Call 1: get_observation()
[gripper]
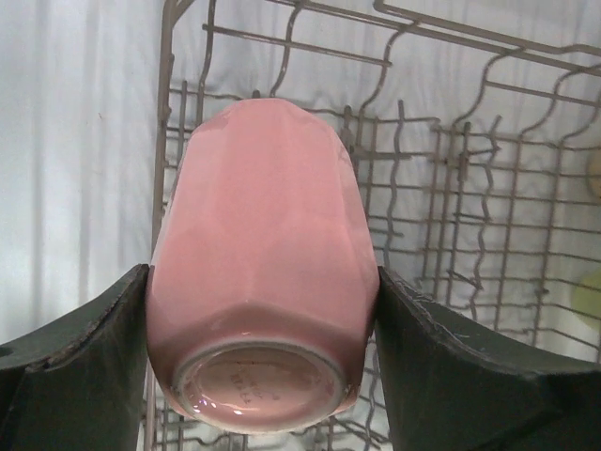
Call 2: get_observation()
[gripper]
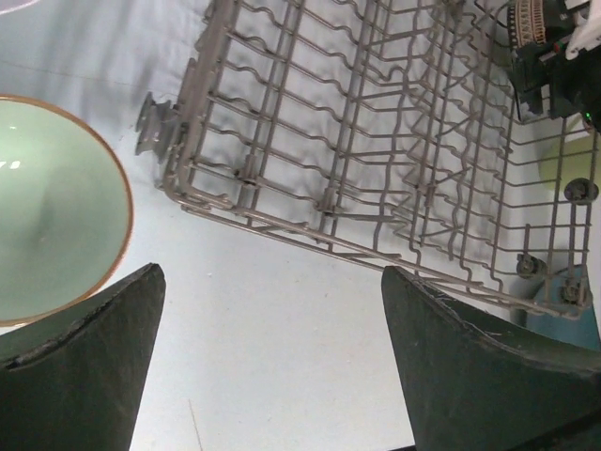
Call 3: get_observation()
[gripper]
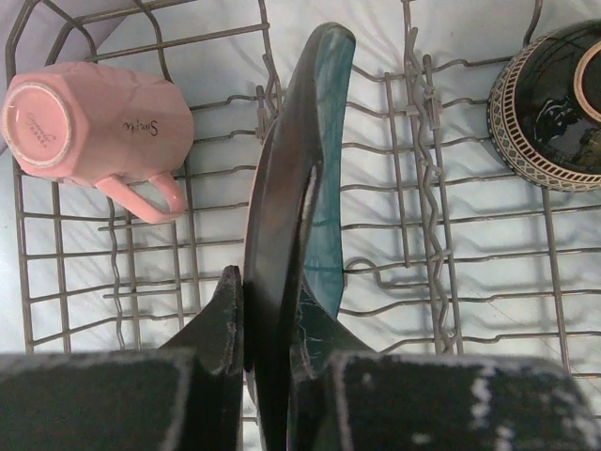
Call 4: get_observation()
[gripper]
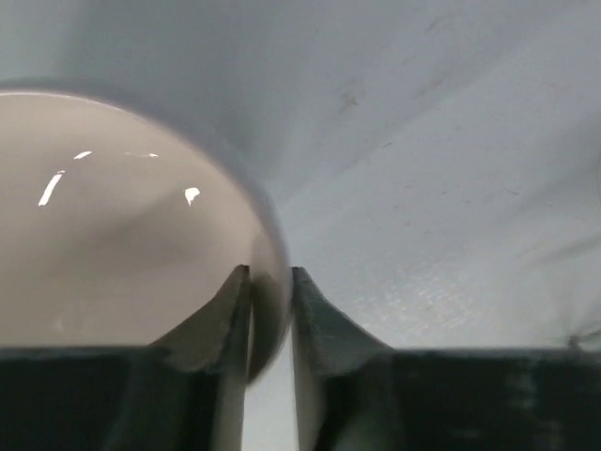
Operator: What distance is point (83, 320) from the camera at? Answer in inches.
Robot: It's about 5.7 in away.
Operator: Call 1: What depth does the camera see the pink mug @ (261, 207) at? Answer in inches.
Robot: The camera is 4.6 in from the pink mug @ (261, 207).
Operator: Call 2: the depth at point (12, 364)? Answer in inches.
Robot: It's about 2.5 in away.
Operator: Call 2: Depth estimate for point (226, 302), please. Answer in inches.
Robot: It's 12.9 in away.
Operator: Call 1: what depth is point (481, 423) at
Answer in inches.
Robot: Close to 2.7 in.
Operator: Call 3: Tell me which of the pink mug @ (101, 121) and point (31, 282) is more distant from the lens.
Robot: That's point (31, 282).
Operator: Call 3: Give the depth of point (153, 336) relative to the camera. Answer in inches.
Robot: The camera is 13.3 in from point (153, 336).
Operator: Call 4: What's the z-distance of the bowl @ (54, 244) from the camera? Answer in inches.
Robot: 5.5 in or so.
